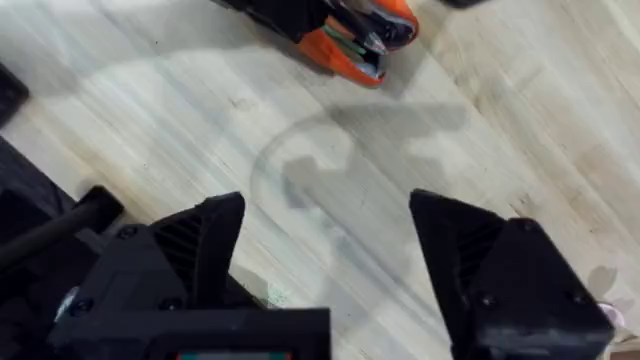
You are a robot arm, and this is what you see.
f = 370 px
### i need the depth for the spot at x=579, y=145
0.455 meters

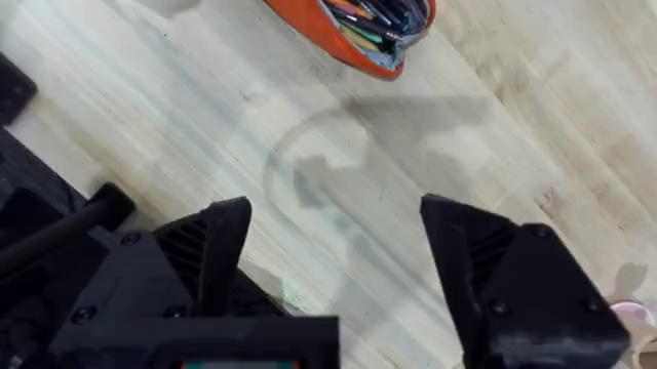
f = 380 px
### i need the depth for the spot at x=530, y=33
0.418 meters

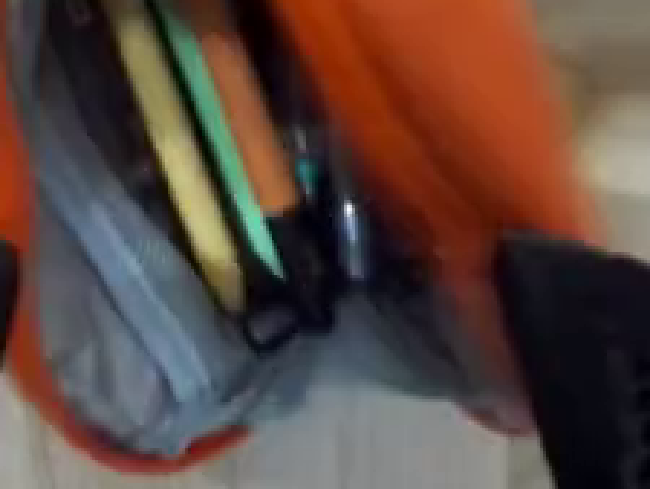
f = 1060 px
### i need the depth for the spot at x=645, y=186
0.272 meters

